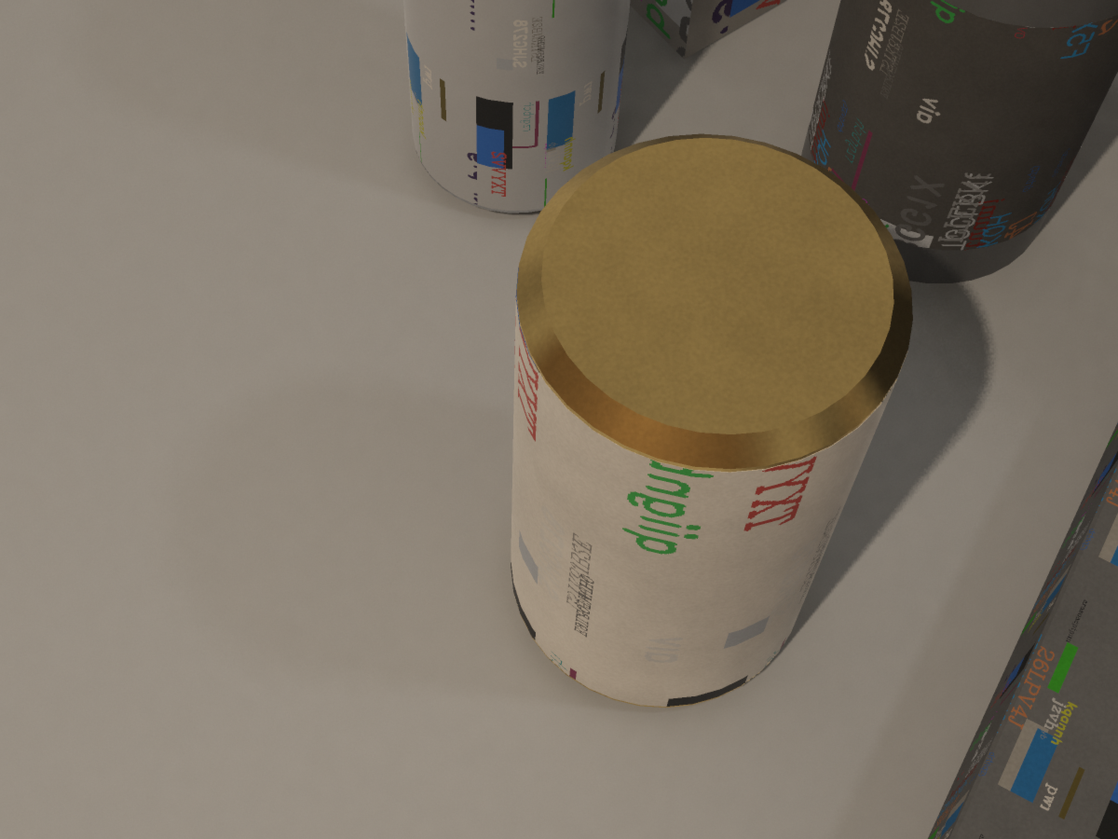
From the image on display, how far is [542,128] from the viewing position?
39.5 cm

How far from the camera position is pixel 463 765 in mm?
359

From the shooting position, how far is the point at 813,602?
38.0cm

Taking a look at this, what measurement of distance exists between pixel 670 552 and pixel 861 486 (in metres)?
0.116

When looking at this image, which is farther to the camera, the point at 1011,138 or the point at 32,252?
the point at 32,252

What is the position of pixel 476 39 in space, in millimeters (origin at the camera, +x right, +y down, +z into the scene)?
(-18, -84, 369)

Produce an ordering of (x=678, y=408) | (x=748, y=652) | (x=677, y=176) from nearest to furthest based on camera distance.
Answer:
(x=678, y=408) → (x=677, y=176) → (x=748, y=652)

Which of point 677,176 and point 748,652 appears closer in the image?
point 677,176

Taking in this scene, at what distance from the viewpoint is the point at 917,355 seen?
412 millimetres

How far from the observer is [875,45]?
36.8 cm

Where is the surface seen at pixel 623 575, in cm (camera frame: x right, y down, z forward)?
(1.2, 2.8, 30.6)

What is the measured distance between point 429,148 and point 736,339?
6.68 inches

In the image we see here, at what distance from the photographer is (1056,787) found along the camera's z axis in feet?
1.052

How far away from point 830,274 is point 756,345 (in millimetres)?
19

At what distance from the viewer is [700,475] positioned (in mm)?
265

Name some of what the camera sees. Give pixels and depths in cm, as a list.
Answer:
- can (692,406): 26.3 cm

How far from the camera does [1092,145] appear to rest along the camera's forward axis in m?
0.446

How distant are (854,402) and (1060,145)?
14.6 centimetres
